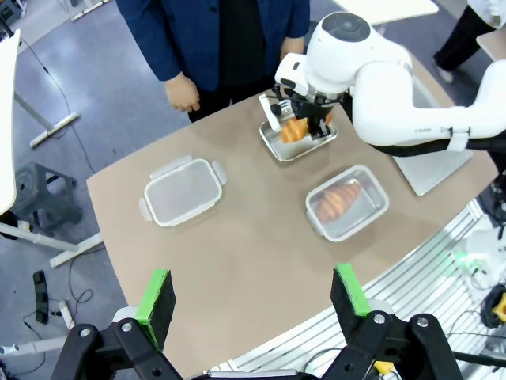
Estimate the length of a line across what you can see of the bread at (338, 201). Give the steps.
True span ≈ 7.0 cm
Opposite edges: (327, 190), (347, 210)
Apparent span = √((347 - 327)² + (210 - 190)²) = 28 px
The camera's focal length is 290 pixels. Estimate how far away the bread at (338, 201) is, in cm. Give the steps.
Distance from the camera = focal length × true span / apparent span = 290 × 7.0 / 28 = 72.5 cm
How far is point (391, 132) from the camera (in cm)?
37.5
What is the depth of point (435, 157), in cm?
74.6
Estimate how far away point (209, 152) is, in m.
0.752
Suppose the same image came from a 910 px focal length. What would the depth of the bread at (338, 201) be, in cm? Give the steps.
Distance from the camera = focal length × true span / apparent span = 910 × 7.0 / 28 = 227.5 cm
